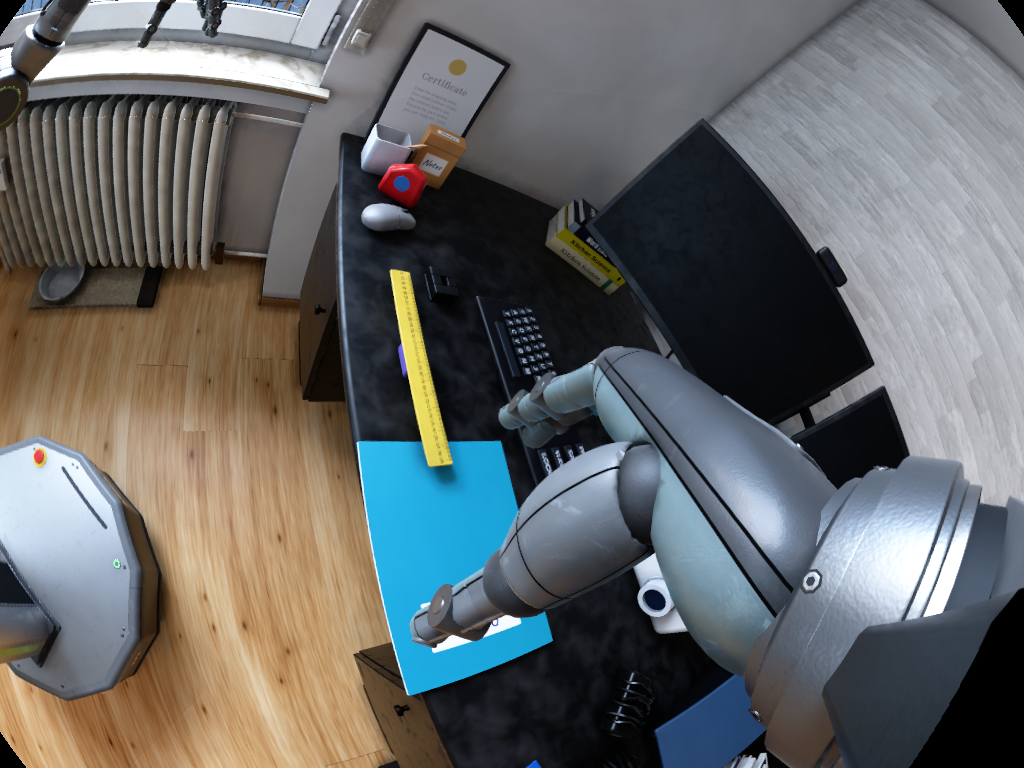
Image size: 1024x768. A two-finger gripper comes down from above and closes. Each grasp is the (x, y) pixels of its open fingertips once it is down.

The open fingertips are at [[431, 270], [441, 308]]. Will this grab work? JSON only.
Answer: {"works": true}

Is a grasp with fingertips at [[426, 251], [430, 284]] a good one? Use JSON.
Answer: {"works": false, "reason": "finger_hits_object"}

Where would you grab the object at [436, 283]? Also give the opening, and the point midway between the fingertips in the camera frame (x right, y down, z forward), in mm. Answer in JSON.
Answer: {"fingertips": [[421, 273], [456, 304]], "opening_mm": 82, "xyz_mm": [-124, -161, 610]}

